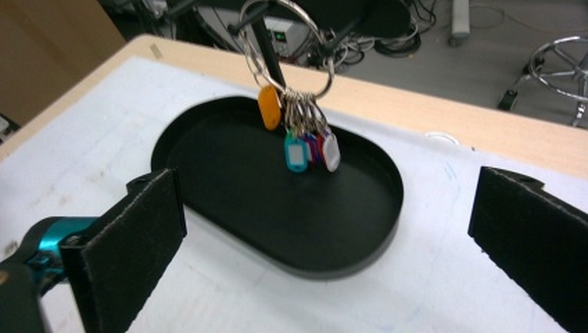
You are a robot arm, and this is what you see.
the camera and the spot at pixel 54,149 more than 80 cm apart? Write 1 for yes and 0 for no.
0
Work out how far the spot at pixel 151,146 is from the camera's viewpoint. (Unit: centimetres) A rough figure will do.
41 cm.
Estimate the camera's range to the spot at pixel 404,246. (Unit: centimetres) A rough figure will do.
The camera is 27 cm from the spot at pixel 404,246.
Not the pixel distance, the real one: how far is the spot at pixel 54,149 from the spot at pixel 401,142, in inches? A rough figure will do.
About 20 in, straight-line.
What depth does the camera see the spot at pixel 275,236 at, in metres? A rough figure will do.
Close to 0.30 m.
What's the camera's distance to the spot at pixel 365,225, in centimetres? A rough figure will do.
Around 29 cm.
